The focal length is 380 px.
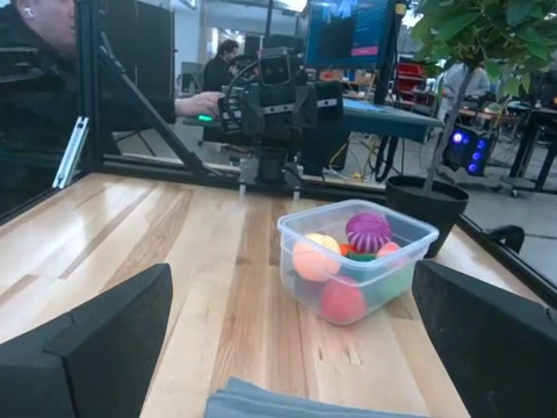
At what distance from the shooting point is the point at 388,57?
41.17 inches

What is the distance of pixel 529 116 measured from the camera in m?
4.466

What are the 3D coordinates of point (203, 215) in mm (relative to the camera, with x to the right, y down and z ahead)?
(-122, 10, 610)

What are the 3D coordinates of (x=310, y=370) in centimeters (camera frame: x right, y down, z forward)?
(2.7, 13.8, 32.5)

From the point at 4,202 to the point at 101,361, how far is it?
642mm

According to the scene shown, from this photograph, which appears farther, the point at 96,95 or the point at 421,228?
the point at 96,95

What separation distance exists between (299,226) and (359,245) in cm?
8.0

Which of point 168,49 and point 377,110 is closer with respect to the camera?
point 377,110

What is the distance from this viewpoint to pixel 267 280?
0.453 metres

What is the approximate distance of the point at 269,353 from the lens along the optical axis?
13.32 inches

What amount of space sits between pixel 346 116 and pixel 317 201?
47.8 centimetres

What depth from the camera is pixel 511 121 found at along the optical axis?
16.176 ft

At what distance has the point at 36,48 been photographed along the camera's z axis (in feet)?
2.687

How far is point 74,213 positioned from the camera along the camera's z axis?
1.809 ft

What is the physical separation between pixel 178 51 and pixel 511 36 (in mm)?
4698

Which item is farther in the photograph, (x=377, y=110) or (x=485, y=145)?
(x=485, y=145)

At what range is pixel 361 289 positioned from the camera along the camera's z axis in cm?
36.2

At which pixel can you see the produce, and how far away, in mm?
(315, 260), 375 mm
